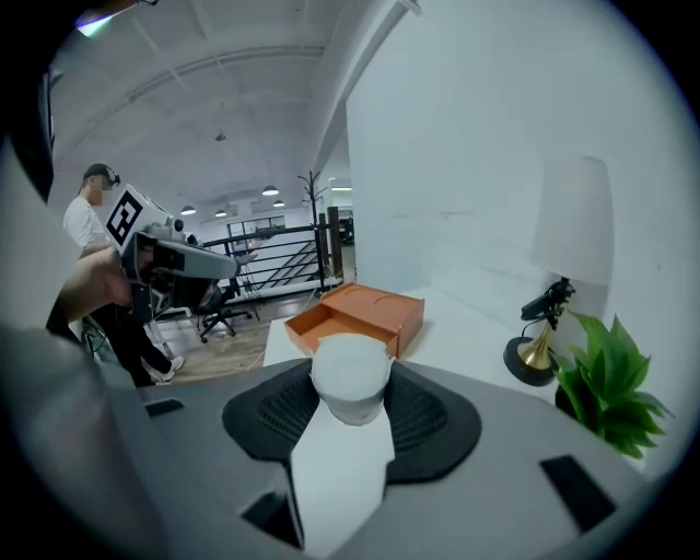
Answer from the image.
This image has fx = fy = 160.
Query: The spot at pixel (356, 348) or the spot at pixel (281, 354): which one is farther away from the camera?
A: the spot at pixel (281, 354)
B: the spot at pixel (356, 348)
Result: A
Query: Camera-to-spot at pixel (407, 411) range?
A: 46 millimetres
B: 70 millimetres
Result: B
Query: What is the distance between the spot at pixel (284, 150) and the spot at pixel (397, 148), measured point to point?
A: 2208 millimetres
B: 7210 millimetres
C: 1222 millimetres
D: 3990 millimetres
Result: D
Query: Work out how far the spot at pixel (397, 148) is from the camera's viewpoint.
A: 405 millimetres
B: 659 millimetres
C: 249 millimetres
D: 1073 millimetres
Result: B
